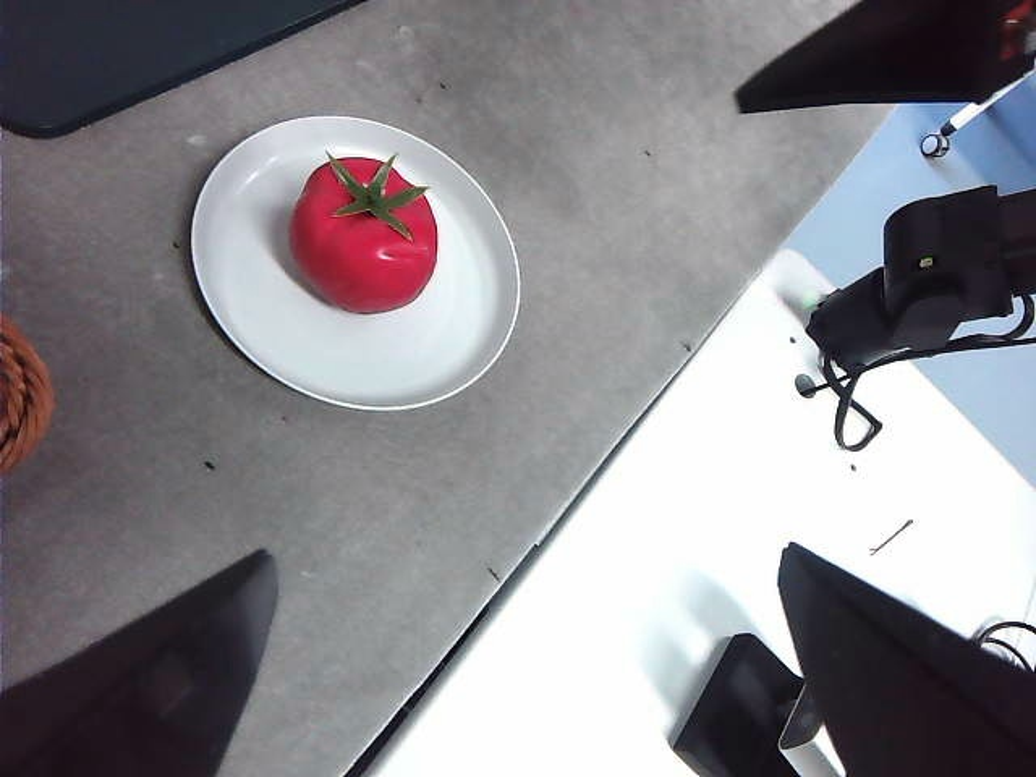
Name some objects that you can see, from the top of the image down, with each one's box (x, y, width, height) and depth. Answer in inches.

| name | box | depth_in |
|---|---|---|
| black tray | [0, 0, 361, 138] | 15.7 |
| white plate | [191, 117, 329, 293] | 17.1 |
| red tomato | [290, 157, 147, 155] | 14.9 |
| black plastic device | [806, 186, 230, 188] | 17.7 |
| brown wicker basket | [0, 316, 55, 158] | 11.5 |

